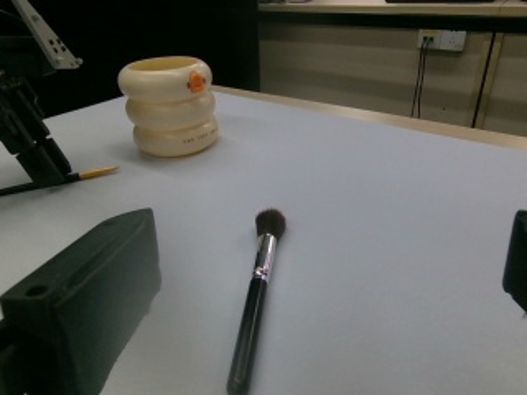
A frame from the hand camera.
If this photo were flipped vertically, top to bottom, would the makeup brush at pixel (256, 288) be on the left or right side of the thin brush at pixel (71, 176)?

right

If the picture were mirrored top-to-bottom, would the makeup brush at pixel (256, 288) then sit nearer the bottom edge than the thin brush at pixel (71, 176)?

no

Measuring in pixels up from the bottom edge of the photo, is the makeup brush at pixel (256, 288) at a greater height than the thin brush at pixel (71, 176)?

no

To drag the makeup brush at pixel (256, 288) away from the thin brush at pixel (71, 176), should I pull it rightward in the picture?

yes

